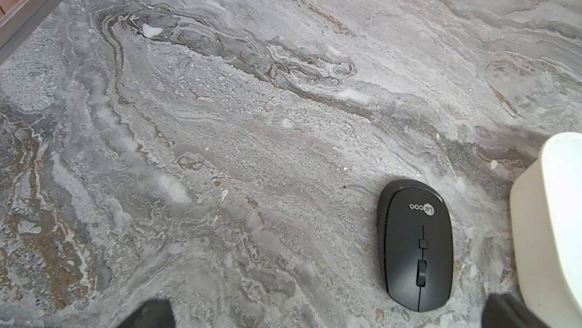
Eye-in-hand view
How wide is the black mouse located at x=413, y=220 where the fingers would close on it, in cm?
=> I'd put it at 5.8cm.
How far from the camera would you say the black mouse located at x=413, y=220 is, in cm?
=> That's 25.5cm.
